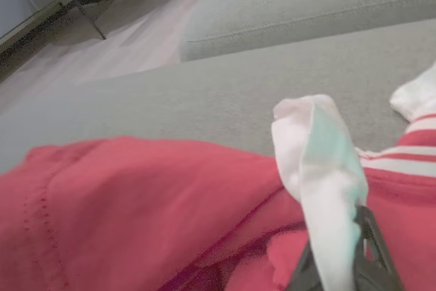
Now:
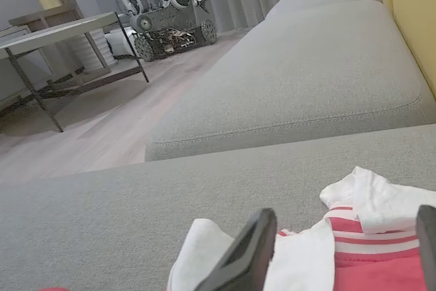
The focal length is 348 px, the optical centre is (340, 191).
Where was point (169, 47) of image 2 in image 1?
out of view
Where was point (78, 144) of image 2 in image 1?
[121, 51]
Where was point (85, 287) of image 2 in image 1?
hidden
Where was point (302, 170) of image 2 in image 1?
[362, 66]
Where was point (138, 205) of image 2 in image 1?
[167, 112]
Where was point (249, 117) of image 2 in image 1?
[293, 6]
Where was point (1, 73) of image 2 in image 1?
out of view
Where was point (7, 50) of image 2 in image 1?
out of view
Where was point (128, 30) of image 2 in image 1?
out of view
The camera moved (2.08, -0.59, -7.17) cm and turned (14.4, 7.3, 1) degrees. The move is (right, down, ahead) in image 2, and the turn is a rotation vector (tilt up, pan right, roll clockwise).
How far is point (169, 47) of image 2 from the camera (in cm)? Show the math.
Match in image 1: out of view, so can't triangulate
Estimated depth ≈ 300.1 cm
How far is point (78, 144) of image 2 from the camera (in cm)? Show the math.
Match in image 1: (121, 51)
Lens distortion: too large to triangulate
Estimated depth ≈ 164.7 cm
